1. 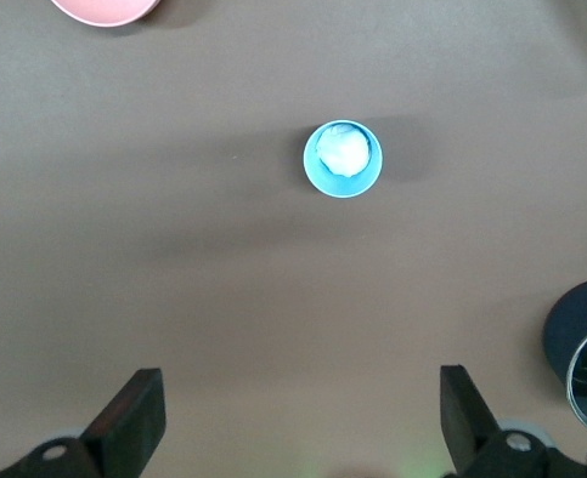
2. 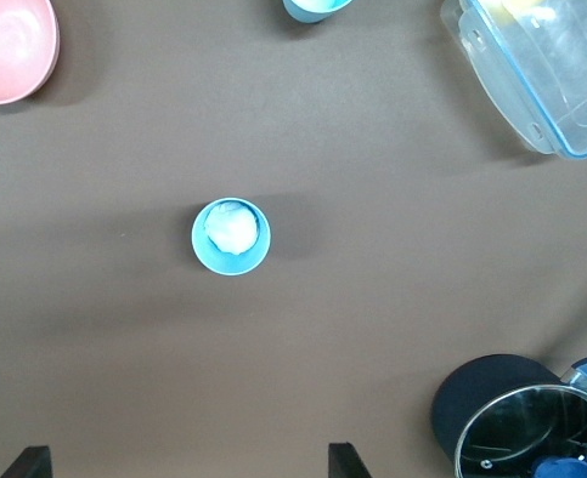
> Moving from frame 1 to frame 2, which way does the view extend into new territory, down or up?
Up.
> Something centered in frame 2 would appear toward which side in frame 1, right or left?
Right.
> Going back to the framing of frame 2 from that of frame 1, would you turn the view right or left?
Right.
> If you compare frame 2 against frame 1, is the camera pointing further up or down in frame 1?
Down.
